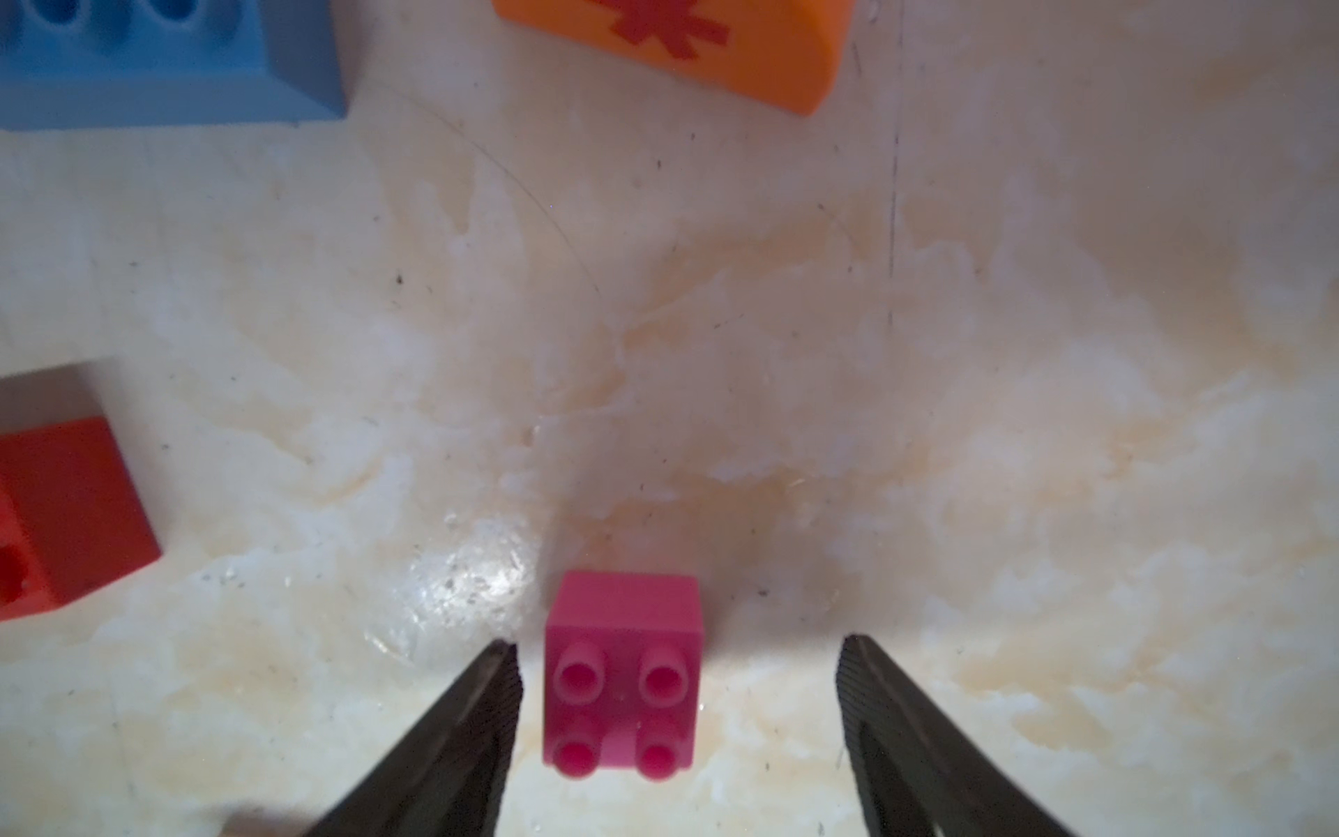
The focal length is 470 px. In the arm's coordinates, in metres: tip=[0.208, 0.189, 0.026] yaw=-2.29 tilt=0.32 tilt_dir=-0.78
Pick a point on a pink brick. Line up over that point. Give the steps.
Pink brick: pixel (625, 620)
Where the gripper would land: (677, 679)
Gap right in the image ~ -0.011 m
Gap up in the image ~ 0.011 m
Image right, in the arm's axes = (cos(yaw), sin(yaw)) = (cos(-2.29), sin(-2.29)) = (-0.659, -0.752)
Image up, in the arm's axes = (-sin(yaw), cos(yaw)) = (0.752, -0.659)
Move = gap right * image right + gap up * image up = -0.011 * (-0.659, -0.752) + 0.011 * (0.752, -0.659) = (0.016, 0.001) m
New position = tip + move = (0.208, 0.189) + (0.016, 0.001) = (0.224, 0.190) m
Length of the move = sqrt(0.016**2 + 0.001**2) = 0.016 m
Lined up before the move (within 0.02 m)? 0.016 < 0.02, so yes
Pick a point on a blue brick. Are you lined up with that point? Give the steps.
Blue brick: pixel (244, 59)
Where the gripper would land: (677, 679)
Gap right in the image ~ -0.073 m
Gap up in the image ~ 0.106 m
Image right, in the arm's axes = (cos(yaw), sin(yaw)) = (cos(-2.29), sin(-2.29)) = (-0.659, -0.752)
Image up, in the arm's axes = (-sin(yaw), cos(yaw)) = (0.752, -0.659)
Move = gap right * image right + gap up * image up = -0.073 * (-0.659, -0.752) + 0.106 * (0.752, -0.659) = (0.128, -0.015) m
New position = tip + move = (0.208, 0.189) + (0.128, -0.015) = (0.336, 0.174) m
Length of the move = sqrt(0.128**2 + (-0.015)**2) = 0.129 m
Lined up (within 0.02 m)? 0.129 >= 0.02, so no
